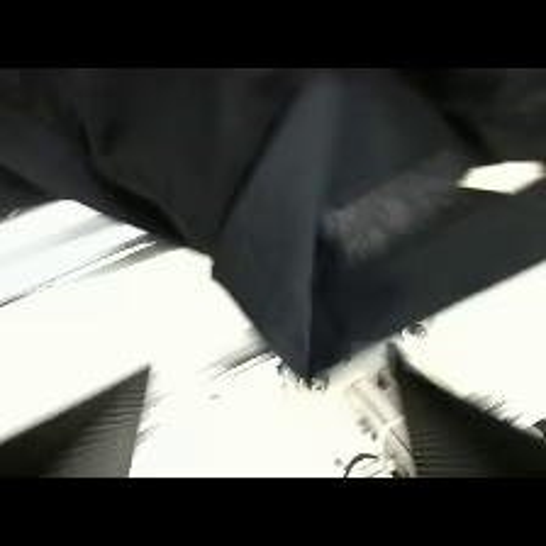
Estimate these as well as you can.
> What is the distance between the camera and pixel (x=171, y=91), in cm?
~23.4 centimeters.
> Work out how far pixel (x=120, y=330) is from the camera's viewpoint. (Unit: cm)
~28.9 centimeters.
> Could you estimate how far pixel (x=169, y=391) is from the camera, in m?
~0.311 meters.
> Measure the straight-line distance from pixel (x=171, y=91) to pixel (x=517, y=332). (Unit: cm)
~25.0 centimeters.
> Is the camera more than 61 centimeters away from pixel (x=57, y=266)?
No.
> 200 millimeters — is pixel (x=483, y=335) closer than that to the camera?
No.
